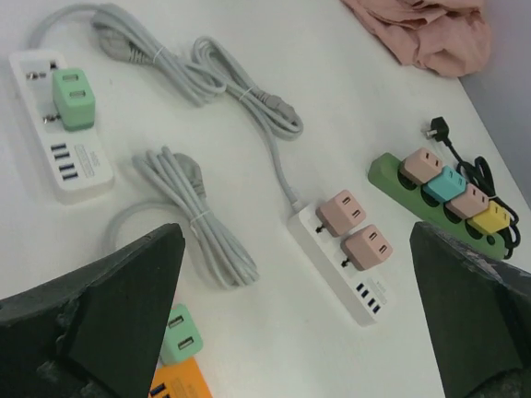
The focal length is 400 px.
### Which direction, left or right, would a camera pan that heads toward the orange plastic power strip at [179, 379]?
Left

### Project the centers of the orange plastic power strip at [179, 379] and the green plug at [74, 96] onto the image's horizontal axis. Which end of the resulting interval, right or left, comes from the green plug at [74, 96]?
Left

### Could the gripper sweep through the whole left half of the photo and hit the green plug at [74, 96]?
Yes

